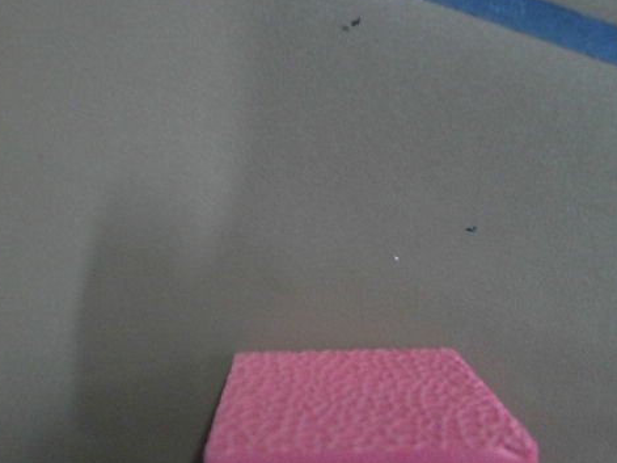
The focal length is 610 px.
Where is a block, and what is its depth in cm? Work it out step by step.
Location: (383, 438)
Endpoints: (208, 439), (531, 439)
Span in pixels = 531 - 208 = 323 px
Actual span: about 6.0 cm
Distance from the camera = focal length * actual span / span in pixels = 610 * 6.0 / 323 = 11.3 cm
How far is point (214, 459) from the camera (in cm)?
10.8
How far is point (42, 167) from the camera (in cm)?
16.5
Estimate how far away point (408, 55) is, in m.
0.164
